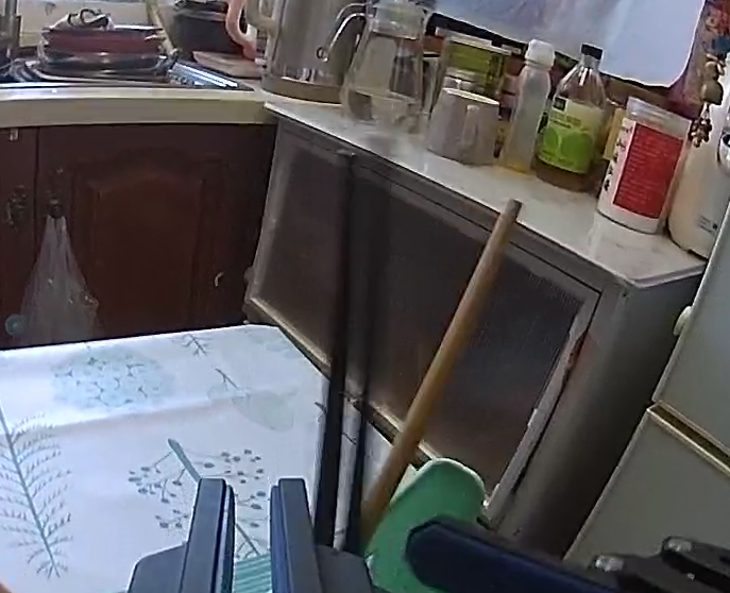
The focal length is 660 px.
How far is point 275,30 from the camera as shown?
1.023 meters

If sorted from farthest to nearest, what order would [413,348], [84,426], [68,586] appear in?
[413,348] → [84,426] → [68,586]

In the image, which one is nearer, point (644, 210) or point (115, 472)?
point (115, 472)

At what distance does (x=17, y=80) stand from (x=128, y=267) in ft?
1.124

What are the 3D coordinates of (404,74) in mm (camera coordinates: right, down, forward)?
(68, -344, 981)

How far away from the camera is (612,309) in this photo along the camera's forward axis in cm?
59.6

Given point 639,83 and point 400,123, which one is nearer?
point 639,83

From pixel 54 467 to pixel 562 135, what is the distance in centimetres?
74.1

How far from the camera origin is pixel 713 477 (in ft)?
1.782

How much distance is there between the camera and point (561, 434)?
2.142ft

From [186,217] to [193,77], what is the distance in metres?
0.276

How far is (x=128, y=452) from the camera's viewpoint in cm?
37.0

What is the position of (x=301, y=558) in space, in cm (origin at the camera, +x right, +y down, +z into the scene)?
(-0.9, 3.8, 9.1)

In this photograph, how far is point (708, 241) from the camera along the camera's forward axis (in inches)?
27.55

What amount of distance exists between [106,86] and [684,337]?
0.830 m

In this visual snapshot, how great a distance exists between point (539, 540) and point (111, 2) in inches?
51.89

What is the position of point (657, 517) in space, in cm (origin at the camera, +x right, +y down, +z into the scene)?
(30.3, 21.5, 58.9)

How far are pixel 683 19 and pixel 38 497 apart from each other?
83.3 centimetres

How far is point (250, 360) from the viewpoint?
1.633ft

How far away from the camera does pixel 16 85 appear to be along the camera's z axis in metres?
0.802

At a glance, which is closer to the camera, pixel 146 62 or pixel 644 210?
pixel 644 210

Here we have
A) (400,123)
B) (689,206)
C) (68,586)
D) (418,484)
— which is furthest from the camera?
(400,123)

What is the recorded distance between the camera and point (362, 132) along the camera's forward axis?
0.883m
